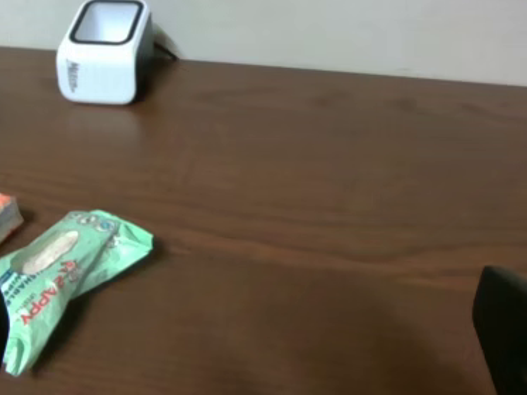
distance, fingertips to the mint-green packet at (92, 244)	21.8 cm
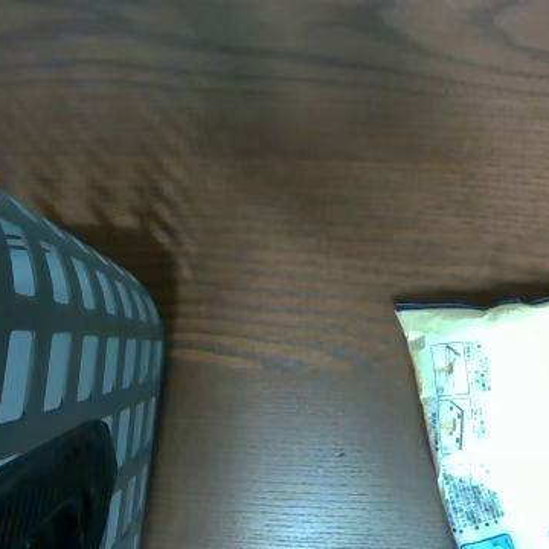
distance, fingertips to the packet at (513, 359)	21.5 cm
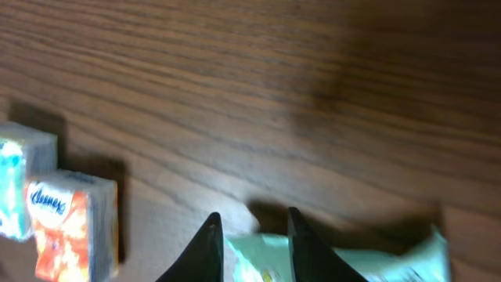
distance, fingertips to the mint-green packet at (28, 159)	15.9 cm
